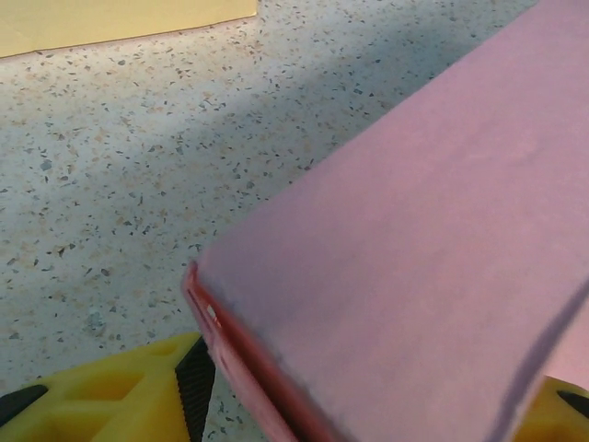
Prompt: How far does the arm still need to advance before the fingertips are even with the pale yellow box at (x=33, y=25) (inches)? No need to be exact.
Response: Close to 4 in.

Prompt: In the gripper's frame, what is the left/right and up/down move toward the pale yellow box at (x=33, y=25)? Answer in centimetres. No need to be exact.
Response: Move 12 cm left and 8 cm up.

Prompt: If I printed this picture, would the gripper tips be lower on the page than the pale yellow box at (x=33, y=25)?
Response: Yes.

